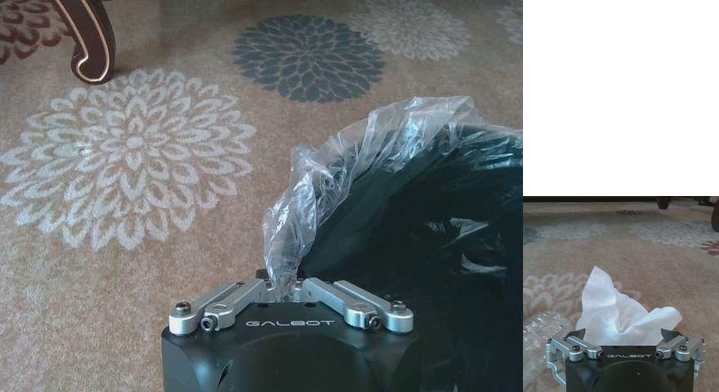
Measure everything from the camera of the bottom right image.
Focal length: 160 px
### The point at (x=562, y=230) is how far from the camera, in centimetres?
Around 73.2 centimetres.

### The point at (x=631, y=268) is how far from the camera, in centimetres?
Around 44.5 centimetres.

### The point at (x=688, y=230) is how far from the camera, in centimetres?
Around 78.5 centimetres.

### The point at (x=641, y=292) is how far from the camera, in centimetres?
Around 35.6 centimetres.

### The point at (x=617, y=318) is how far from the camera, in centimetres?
Around 23.2 centimetres.

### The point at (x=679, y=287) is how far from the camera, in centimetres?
Around 37.6 centimetres.

